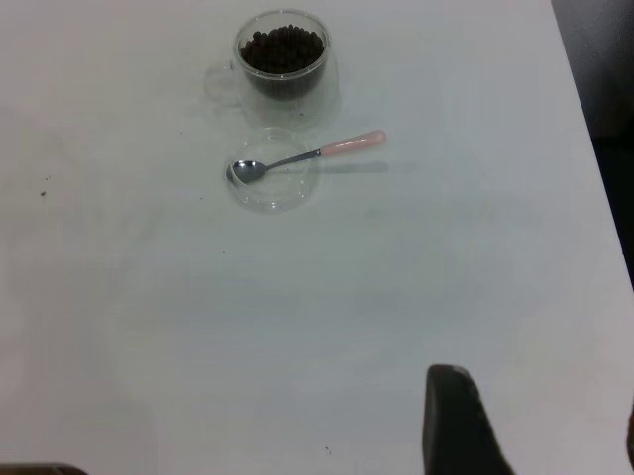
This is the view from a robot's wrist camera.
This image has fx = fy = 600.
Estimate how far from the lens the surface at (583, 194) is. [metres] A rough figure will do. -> Approx. 0.54 m.
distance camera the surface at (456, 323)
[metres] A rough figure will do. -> Approx. 0.49 m.
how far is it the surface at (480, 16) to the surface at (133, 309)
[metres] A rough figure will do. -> Approx. 0.47 m.
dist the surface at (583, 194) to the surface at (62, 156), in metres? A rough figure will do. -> Approx. 0.49 m.
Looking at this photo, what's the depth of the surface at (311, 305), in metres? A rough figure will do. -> Approx. 0.50 m.
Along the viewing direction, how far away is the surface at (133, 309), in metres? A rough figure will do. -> Approx. 0.50 m.
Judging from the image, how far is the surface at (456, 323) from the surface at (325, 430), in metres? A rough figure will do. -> Approx. 0.14 m.
